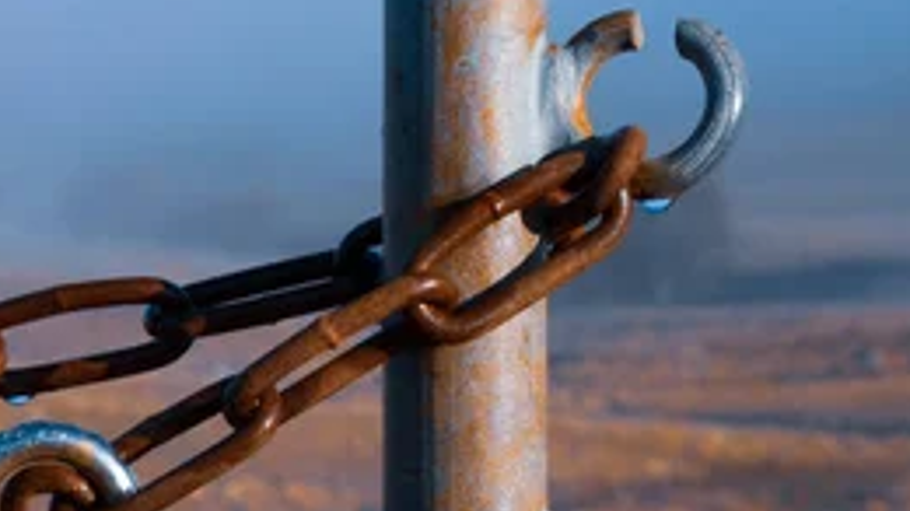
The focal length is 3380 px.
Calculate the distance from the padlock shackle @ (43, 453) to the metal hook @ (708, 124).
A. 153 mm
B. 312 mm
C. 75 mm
A
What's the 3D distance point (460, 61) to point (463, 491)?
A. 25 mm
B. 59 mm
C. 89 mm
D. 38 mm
C
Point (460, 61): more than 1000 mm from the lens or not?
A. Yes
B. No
B
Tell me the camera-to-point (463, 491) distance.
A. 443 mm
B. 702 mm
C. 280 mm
B
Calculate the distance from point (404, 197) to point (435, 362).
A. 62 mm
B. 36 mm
B
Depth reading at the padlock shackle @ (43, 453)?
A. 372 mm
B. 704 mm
B
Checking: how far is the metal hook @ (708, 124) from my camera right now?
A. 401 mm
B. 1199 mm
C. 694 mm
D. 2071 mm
C
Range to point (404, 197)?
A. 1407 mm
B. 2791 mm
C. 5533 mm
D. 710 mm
D
